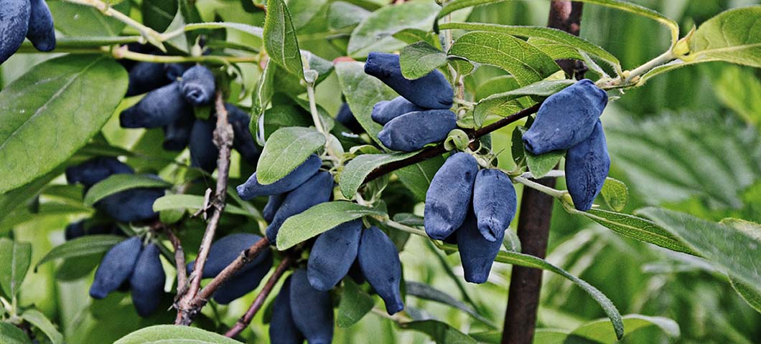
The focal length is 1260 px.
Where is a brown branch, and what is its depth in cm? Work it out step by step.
Location: (260, 297)
Edge pixels: (230, 337), (293, 254)
Apparent size = sqrt((293 - 230)^2 + (337 - 254)^2) = 104 px
Actual size: about 3.1 cm
Distance = focal length * actual size / apparent size = 1260 * 3.1 / 104 = 37.6 cm
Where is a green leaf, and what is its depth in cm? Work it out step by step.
Location: (505, 55)
Edge pixels: (456, 40), (558, 70)
Apparent size = sqrt((558 - 456)^2 + (70 - 40)^2) = 106 px
Actual size: about 2.7 cm
Distance = focal length * actual size / apparent size = 1260 * 2.7 / 106 = 32.1 cm
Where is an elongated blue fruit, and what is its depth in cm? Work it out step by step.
Location: (587, 168)
Edge pixels: (579, 208), (598, 120)
Apparent size = sqrt((598 - 579)^2 + (208 - 120)^2) = 90 px
Actual size: about 2.2 cm
Distance = focal length * actual size / apparent size = 1260 * 2.2 / 90 = 30.8 cm
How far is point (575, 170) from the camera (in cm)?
30.1
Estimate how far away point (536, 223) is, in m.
0.421
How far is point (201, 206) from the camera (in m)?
0.381
